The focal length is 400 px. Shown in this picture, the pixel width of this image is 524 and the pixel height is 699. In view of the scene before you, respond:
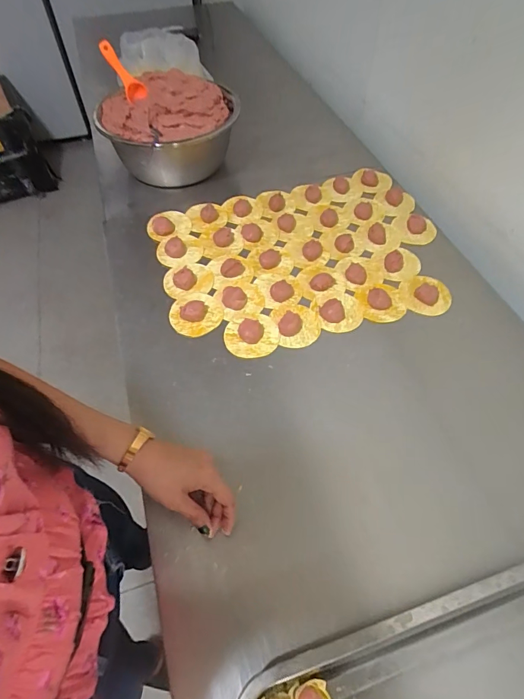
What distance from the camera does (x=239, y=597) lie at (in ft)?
1.45

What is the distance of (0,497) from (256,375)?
395mm

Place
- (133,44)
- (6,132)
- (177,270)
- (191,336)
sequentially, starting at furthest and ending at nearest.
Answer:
(6,132) → (133,44) → (177,270) → (191,336)

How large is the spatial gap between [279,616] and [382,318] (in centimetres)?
42.6

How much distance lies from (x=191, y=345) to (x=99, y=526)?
0.29m

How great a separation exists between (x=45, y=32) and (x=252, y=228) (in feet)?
7.58

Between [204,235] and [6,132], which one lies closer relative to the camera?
[204,235]

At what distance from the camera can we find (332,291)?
2.200ft

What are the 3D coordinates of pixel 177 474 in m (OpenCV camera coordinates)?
(-0.088, 0.129, 0.421)

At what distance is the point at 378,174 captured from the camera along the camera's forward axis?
832 mm

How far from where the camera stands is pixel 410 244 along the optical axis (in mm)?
737

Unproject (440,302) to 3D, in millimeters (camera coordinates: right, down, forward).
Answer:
(285, -76, 653)

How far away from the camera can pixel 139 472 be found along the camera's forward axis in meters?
0.41

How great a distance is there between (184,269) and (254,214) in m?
0.20

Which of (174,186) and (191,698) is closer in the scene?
(191,698)

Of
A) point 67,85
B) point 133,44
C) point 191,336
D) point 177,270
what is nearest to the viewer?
point 191,336

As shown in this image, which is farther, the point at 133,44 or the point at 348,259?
the point at 133,44

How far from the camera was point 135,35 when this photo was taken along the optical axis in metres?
0.95

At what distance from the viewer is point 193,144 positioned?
780 millimetres

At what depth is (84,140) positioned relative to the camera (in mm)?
2310

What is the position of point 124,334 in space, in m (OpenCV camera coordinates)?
(-0.218, -0.025, 0.637)

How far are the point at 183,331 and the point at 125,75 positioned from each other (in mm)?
525

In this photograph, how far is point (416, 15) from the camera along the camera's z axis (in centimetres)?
64.4
